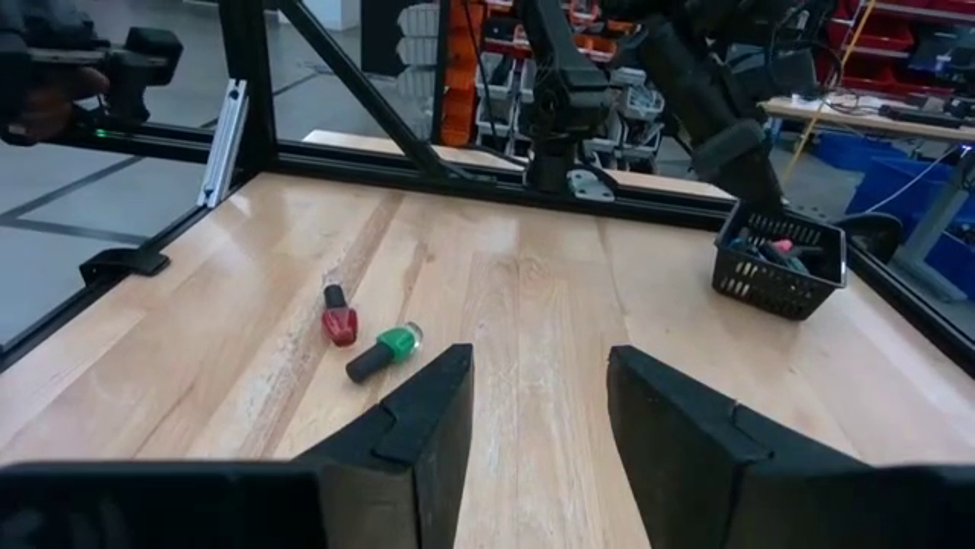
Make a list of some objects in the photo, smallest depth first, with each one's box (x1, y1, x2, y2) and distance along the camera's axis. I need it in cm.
- red flashlight: [321, 284, 358, 348], 36.3 cm
- black plastic basket: [713, 203, 847, 320], 45.2 cm
- blue plastic bin: [847, 159, 975, 238], 284.4 cm
- red storage bin: [890, 70, 954, 98], 356.9 cm
- red storage bin: [827, 15, 914, 52], 359.9 cm
- red storage bin: [841, 59, 894, 93], 368.6 cm
- blue plastic bin: [814, 133, 906, 171], 372.8 cm

